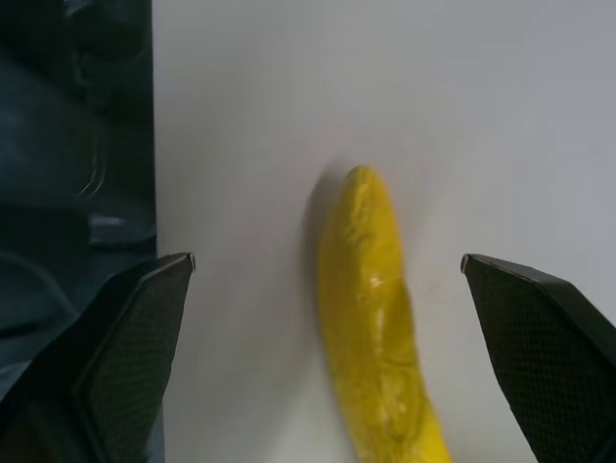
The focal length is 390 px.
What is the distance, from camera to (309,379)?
0.435ft

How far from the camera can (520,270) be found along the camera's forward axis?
8.1cm

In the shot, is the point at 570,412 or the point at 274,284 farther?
the point at 274,284

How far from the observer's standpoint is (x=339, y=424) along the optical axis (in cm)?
13.5

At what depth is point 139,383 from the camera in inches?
2.62

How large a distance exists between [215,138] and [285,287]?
2.36 inches

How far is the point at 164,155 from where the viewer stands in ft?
0.46

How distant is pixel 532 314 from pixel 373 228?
5.6 centimetres

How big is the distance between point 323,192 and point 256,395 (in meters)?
0.08

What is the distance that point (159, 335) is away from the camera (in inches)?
3.00

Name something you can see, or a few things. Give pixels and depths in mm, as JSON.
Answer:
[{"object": "banana", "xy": [374, 318], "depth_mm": 117}]

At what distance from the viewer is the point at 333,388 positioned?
136 mm

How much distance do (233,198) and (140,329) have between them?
77 mm

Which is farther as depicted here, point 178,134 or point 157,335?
point 178,134

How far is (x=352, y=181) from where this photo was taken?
13.1 cm

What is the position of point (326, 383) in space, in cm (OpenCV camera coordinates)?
(0.6, 5.3, 13.5)

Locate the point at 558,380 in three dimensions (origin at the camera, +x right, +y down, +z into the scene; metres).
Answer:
(0.043, 0.026, 0.067)

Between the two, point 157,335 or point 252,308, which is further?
point 252,308
